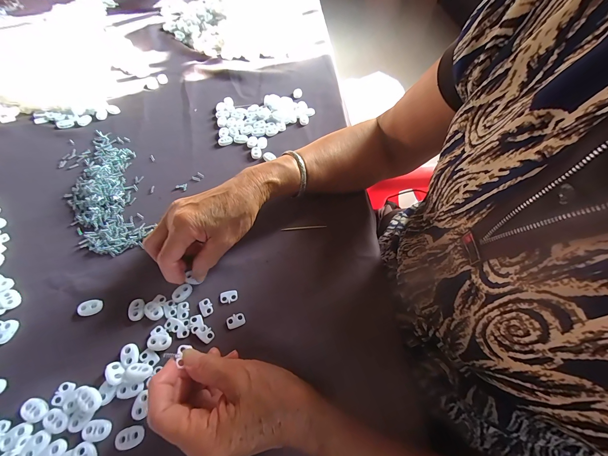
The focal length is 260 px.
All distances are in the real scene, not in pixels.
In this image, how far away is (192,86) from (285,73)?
0.184 meters

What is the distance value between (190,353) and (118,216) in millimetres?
222

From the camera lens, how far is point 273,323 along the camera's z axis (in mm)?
285

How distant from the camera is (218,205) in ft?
0.880

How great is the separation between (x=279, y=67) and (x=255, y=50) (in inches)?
2.75

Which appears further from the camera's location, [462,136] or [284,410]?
[462,136]

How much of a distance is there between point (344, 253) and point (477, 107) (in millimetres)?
196

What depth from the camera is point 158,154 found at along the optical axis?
0.403 metres

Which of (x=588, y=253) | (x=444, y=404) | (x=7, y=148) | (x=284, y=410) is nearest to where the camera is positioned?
(x=588, y=253)

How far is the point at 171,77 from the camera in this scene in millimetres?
512

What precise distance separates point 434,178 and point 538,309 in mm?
146

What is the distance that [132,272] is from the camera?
30.4cm

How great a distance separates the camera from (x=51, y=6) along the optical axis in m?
0.627

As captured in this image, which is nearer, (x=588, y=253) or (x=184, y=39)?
(x=588, y=253)

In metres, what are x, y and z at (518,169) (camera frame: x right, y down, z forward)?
(0.144, -0.039, 0.177)

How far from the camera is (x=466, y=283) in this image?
0.698 ft

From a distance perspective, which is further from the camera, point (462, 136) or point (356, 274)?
point (356, 274)

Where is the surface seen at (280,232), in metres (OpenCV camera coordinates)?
(-0.030, 0.006, 0.341)

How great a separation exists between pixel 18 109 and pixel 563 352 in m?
0.730

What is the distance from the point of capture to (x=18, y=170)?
0.384 m

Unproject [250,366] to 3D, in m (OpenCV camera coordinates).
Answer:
(-0.041, 0.108, 0.206)

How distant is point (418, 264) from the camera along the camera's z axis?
10.95 inches

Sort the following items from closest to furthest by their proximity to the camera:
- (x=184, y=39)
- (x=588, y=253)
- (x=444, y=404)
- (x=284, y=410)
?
(x=588, y=253) → (x=284, y=410) → (x=444, y=404) → (x=184, y=39)
